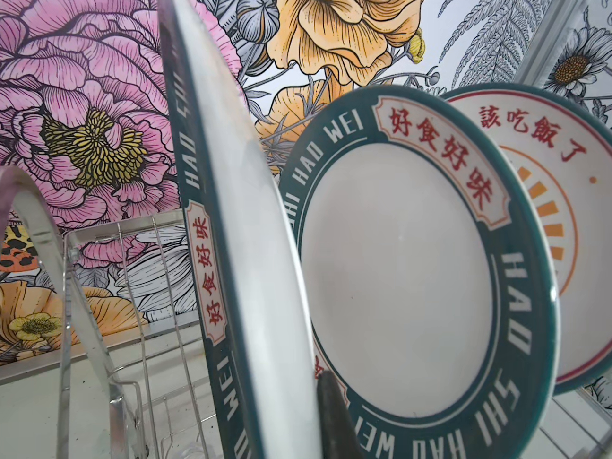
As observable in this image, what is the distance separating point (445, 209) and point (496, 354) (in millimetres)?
61

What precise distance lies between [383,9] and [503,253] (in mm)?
405

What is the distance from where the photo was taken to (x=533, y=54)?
1.869 feet

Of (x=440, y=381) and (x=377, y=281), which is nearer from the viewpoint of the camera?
(x=440, y=381)

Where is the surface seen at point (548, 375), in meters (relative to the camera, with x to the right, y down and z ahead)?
(0.083, 0.046, 0.111)

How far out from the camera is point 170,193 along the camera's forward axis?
43.6 centimetres

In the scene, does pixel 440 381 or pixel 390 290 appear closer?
pixel 440 381

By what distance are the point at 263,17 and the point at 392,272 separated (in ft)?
1.048

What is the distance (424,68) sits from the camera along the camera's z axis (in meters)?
0.497

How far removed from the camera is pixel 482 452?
133 mm

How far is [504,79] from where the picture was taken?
596 millimetres

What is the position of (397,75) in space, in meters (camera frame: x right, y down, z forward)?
(0.142, -0.224, 0.483)

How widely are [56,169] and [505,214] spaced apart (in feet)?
1.420

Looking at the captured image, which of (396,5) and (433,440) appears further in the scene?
(396,5)

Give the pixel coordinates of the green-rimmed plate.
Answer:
(253,232)

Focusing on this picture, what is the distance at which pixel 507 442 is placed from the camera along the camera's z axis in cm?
12.4

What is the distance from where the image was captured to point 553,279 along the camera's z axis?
4.25 inches

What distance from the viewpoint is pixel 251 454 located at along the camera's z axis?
64 mm
